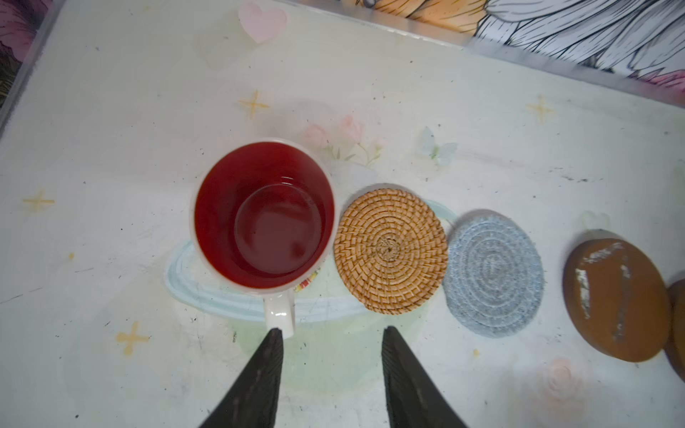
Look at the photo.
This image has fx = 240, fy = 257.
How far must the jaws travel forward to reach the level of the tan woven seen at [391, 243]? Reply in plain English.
The remaining forward travel before the fingers are even with the tan woven seen at [391, 243] is 12.7cm.

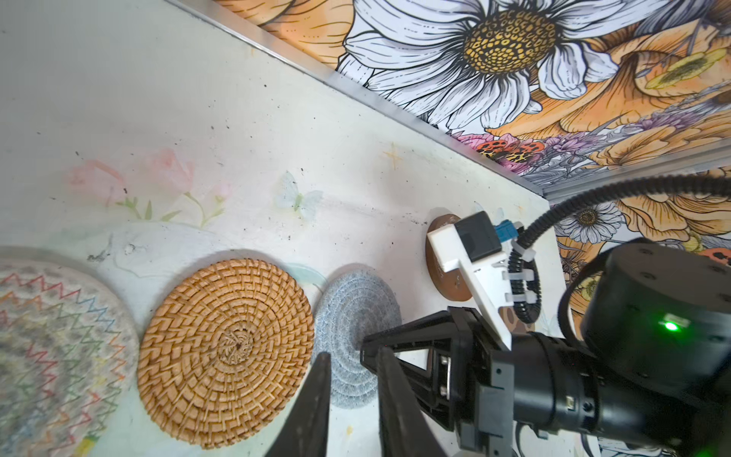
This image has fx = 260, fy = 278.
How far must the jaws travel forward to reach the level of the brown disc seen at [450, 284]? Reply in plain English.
The remaining forward travel before the fingers are even with the brown disc seen at [450, 284] is 19.3cm.

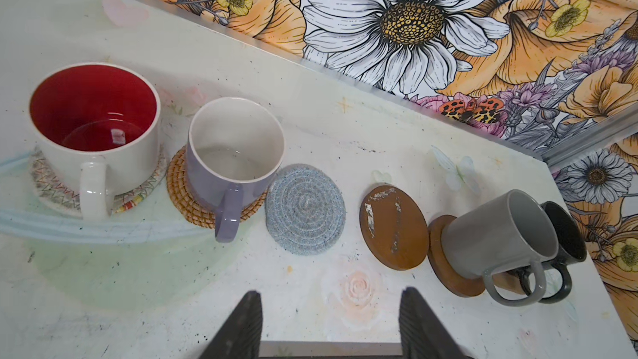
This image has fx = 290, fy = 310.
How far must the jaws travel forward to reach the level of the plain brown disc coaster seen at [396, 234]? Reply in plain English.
The remaining forward travel before the fingers are even with the plain brown disc coaster seen at [396, 234] is 23.7cm.

